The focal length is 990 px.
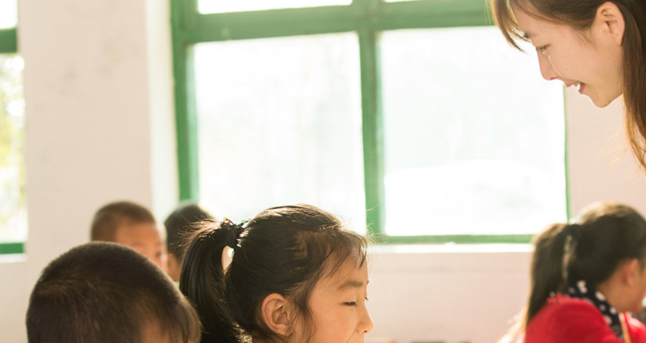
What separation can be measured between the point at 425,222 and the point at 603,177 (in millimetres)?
704

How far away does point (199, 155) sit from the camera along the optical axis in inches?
153

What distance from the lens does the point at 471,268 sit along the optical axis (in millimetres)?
3390

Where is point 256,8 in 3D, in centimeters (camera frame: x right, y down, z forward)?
(-25, -62, 380)

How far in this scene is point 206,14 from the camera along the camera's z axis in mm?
3833

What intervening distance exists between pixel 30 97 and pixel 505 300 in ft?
6.44

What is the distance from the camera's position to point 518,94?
11.4 ft

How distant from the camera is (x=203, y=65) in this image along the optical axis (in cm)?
388

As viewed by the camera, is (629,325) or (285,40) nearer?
(629,325)

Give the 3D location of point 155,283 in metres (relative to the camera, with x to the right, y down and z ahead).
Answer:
(-0.20, 0.13, 1.19)

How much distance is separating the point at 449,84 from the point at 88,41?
1.37m

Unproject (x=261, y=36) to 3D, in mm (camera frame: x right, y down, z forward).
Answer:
(-230, -509, 3770)

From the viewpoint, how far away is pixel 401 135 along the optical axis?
3.63 metres

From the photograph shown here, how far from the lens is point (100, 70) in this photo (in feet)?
12.4

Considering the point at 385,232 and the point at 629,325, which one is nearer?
the point at 629,325

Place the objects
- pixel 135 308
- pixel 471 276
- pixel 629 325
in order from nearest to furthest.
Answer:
pixel 135 308 → pixel 629 325 → pixel 471 276

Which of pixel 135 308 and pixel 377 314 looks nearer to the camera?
pixel 135 308

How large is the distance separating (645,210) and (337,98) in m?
1.20

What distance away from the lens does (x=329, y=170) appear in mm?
3705

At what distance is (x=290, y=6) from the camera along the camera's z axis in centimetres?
375

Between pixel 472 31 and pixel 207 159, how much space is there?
1133 millimetres

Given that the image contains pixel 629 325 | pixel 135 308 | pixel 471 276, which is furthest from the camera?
pixel 471 276

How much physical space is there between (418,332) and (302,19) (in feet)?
4.04
